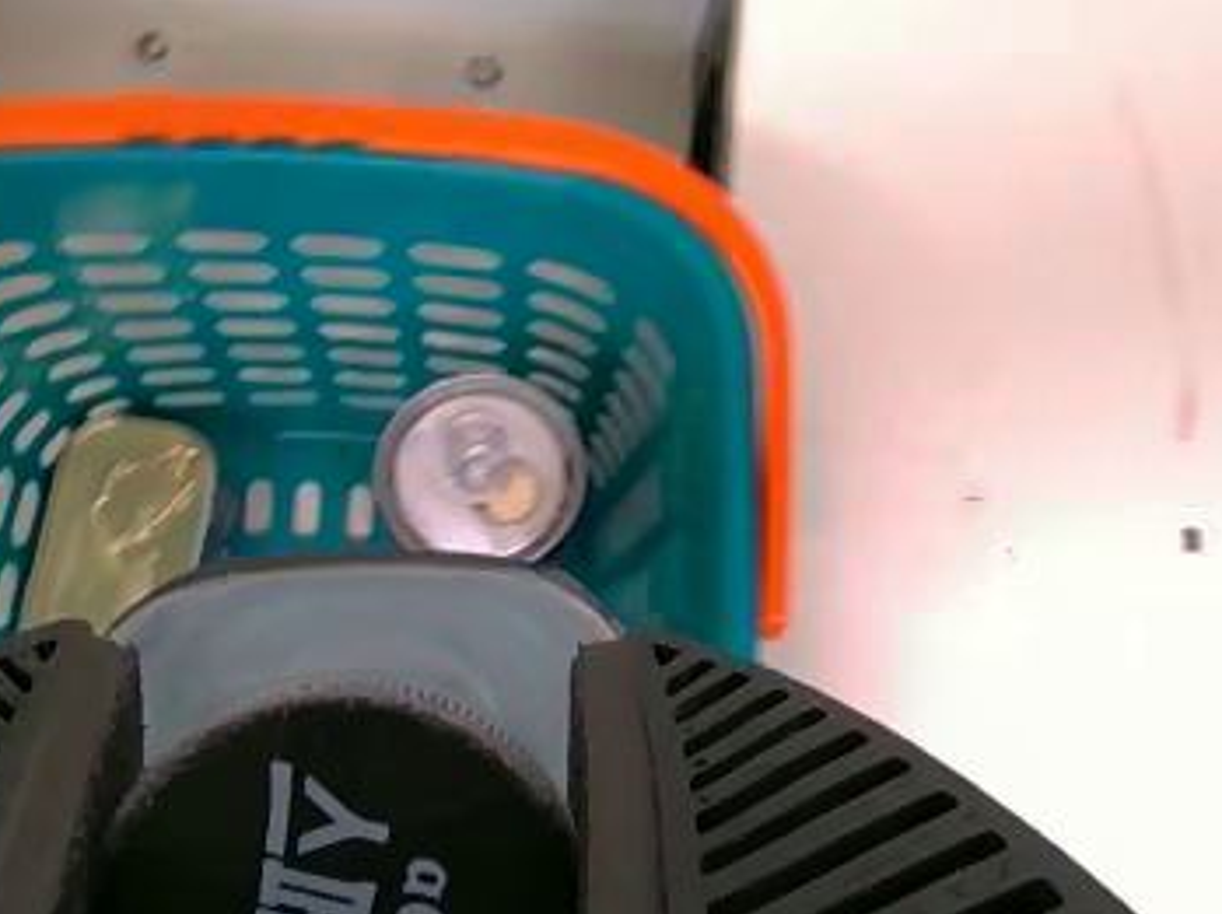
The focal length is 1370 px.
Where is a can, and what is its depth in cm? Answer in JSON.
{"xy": [477, 460], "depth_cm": 36.0}
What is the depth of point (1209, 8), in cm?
38.7
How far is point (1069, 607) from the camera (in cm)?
35.8
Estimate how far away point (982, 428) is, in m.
0.368
